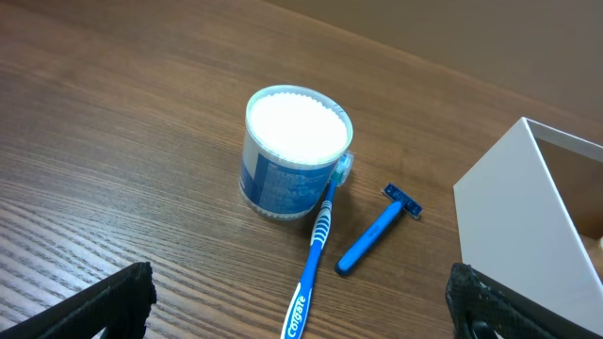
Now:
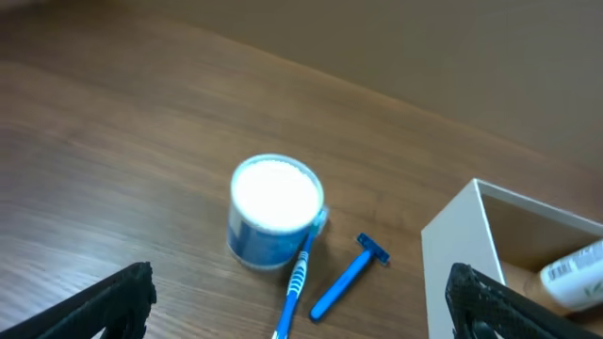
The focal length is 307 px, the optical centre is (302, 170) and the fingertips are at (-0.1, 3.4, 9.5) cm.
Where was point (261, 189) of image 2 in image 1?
[280, 119]
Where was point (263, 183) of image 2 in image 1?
[282, 114]
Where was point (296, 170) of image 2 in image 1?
[319, 105]
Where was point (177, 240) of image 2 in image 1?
[183, 186]
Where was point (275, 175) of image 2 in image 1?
[295, 107]
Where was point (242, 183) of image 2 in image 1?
[258, 112]
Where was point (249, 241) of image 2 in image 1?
[266, 181]
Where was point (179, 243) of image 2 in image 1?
[186, 189]
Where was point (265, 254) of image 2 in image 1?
[285, 198]
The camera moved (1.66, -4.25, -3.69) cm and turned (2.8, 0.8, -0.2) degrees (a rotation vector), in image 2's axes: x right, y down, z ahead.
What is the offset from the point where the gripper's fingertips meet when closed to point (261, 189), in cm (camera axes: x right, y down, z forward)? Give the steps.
In image 1: (280, 119)
Lens distortion: small
With the camera's turn undone = (280, 119) rotated by (-2.8, -0.8, 0.2) degrees = (276, 134)
Parallax in y = 134 - 189 = -55 px
Pixels from centre = 134 - 170 = -36 px
Depth = (focal length * move down - pixels from centre * move ahead) / parallax = (307 * (-4.25) - (-36) * (-3.69)) / (-55) = (-1304.75 - 132.84) / (-55) = -1437.59 / (-55) = 26.1 cm
Right of the camera = (x - centre x) * depth / focal length = (261 - 302) * 26.1 / 307 = -3.5 cm
Down from the camera = (y - centre y) * depth / focal length = (189 - 170) * 26.1 / 307 = 1.6 cm
Offset = (right, down, depth) - fingertips = (-3.5, 1.6, 26.1) - (-0.1, 3.4, 9.5) = (-3.4, -1.8, 16.6) cm
Between the fingers? no
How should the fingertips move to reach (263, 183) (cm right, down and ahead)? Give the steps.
In image 1: (282, 114)
Lens distortion: small
With the camera's turn undone = (282, 114) rotated by (-2.8, -0.8, 0.2) degrees = (278, 129)
Parallax in y = 129 - 183 = -54 px
Pixels from centre = 129 - 170 = -41 px
Depth = (focal length * move down - pixels from centre * move ahead) / parallax = (307 * (-4.25) - (-41) * (-3.69)) / (-54) = (-1304.75 - 151.29) / (-54) = -1456.04 / (-54) = 27.0 cm
Right of the camera = (x - centre x) * depth / focal length = (263 - 302) * 27.0 / 307 = -3.4 cm
Down from the camera = (y - centre y) * depth / focal length = (183 - 170) * 27.0 / 307 = 1.1 cm
Offset = (right, down, depth) - fingertips = (-3.4, 1.1, 27.0) - (-0.1, 3.4, 9.5) = (-3.3, -2.3, 17.5) cm
Between the fingers? no
